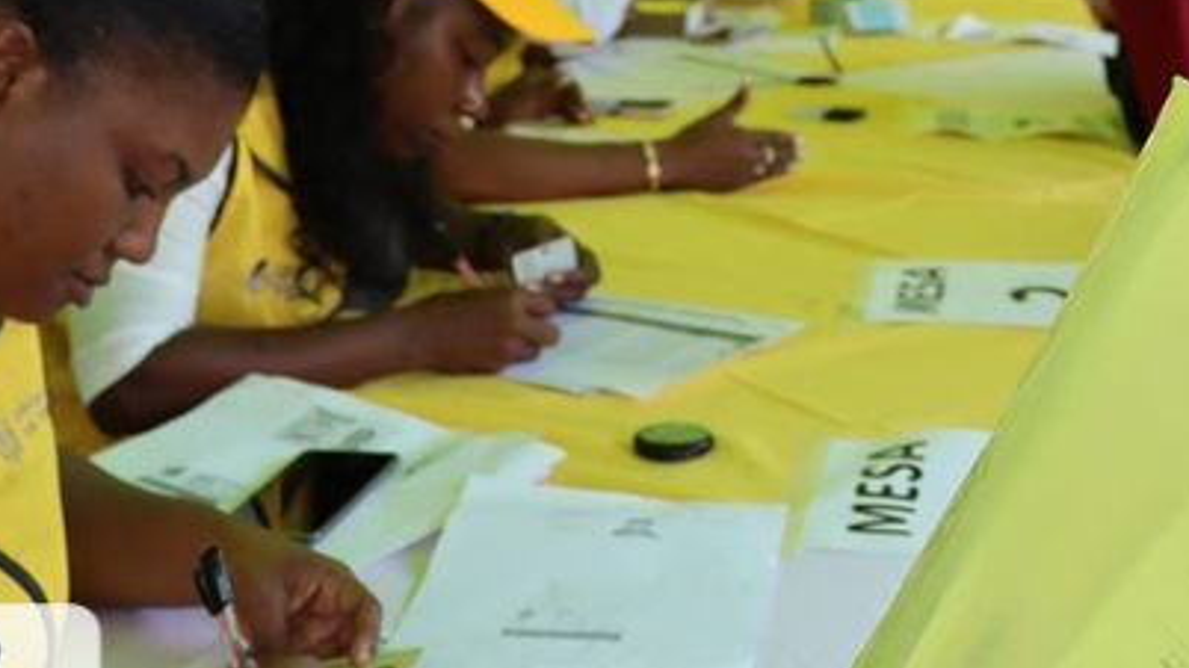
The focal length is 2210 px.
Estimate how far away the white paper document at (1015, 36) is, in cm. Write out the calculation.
Edges: (945, 23), (1116, 46)
Actual span ~ 26.8 cm
Apparent span = sqrt((1116 - 945)**2 + (46 - 23)**2) = 173 px
Depth = focal length * actual span / apparent span = 2210 * 26.8 / 173 = 342.4 cm
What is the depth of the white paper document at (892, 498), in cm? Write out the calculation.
Edges: (797, 546), (988, 433)
Actual span ~ 15.1 cm
Apparent span = sqrt((988 - 797)**2 + (546 - 433)**2) = 222 px
Depth = focal length * actual span / apparent span = 2210 * 15.1 / 222 = 150.3 cm
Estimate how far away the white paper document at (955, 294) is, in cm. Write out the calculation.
Edges: (864, 289), (1068, 296)
Actual span ~ 18.6 cm
Apparent span = sqrt((1068 - 864)**2 + (296 - 289)**2) = 204 px
Depth = focal length * actual span / apparent span = 2210 * 18.6 / 204 = 201.5 cm
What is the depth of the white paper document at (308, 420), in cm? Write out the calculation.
Edges: (95, 461), (559, 450)
Actual span ~ 32.4 cm
Apparent span = sqrt((559 - 95)**2 + (461 - 450)**2) = 464 px
Depth = focal length * actual span / apparent span = 2210 * 32.4 / 464 = 154.3 cm
